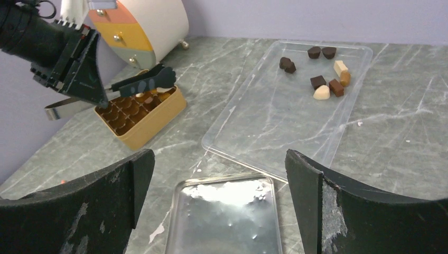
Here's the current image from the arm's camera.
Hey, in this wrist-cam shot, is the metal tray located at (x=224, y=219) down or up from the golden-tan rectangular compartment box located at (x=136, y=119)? Down
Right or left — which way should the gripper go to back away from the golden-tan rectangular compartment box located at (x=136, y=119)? Right
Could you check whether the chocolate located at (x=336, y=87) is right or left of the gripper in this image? Right
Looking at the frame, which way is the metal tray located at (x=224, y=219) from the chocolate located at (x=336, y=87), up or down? Down
